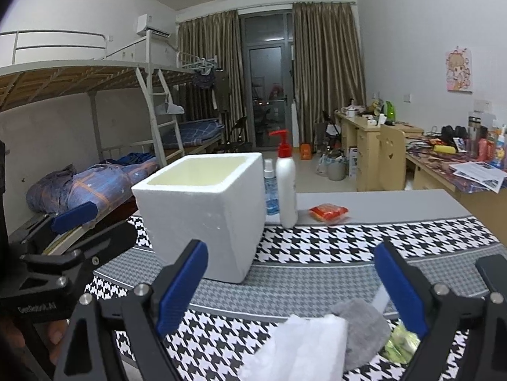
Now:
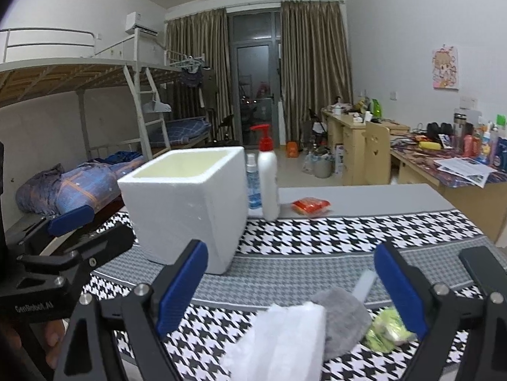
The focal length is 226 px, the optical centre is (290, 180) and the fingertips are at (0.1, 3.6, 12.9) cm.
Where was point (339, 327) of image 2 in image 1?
[359, 339]
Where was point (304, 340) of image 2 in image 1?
[325, 352]
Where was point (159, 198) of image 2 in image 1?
[175, 206]
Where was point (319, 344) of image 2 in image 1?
[340, 357]
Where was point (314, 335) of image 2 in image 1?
[334, 348]
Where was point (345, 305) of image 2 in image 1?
[365, 316]
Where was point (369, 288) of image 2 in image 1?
[388, 298]
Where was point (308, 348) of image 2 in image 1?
[329, 360]
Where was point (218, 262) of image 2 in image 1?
[235, 271]
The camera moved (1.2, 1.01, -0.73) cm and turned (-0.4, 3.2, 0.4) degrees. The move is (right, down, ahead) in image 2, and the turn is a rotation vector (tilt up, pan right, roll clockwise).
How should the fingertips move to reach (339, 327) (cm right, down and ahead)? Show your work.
Same point in image 1: (359, 339)
Lens distortion: too large to triangulate
Depth by eye ≈ 20.8 cm
Right of the camera ≈ 5.5 cm
Down from the camera ≈ 16.4 cm
Offset = (right, down, depth) − fingertips = (5.5, 16.4, 20.8) − (0.1, 3.6, 12.9) = (5.4, 12.8, 7.9) cm
Between the fingers? no
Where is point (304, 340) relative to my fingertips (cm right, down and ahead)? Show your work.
Same point in image 1: (325, 352)
Lens distortion: too large to triangulate
Depth by eye ≈ 18.9 cm
Right of the camera ≈ 1.5 cm
Down from the camera ≈ 16.4 cm
Offset = (right, down, depth) − fingertips = (1.5, 16.4, 18.9) − (0.1, 3.6, 12.9) = (1.4, 12.8, 6.0) cm
Between the fingers? no
